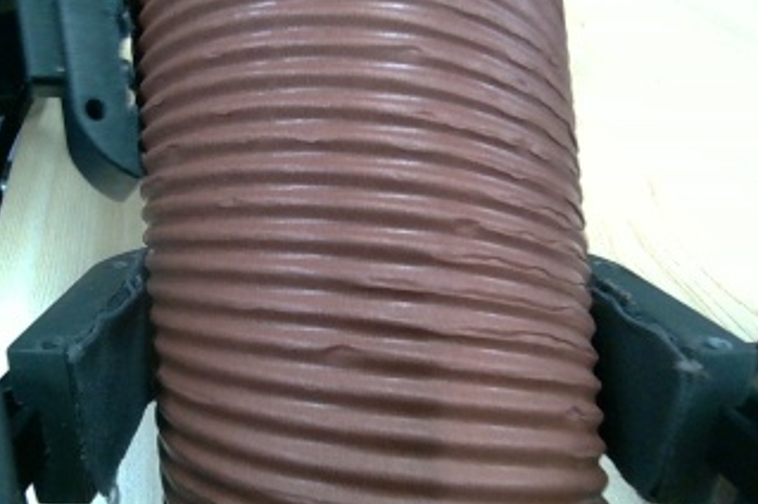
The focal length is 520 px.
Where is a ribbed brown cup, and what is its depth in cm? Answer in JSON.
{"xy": [364, 253], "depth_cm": 5.8}
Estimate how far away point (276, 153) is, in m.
0.062
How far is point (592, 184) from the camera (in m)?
0.275
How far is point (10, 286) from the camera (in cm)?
25.0
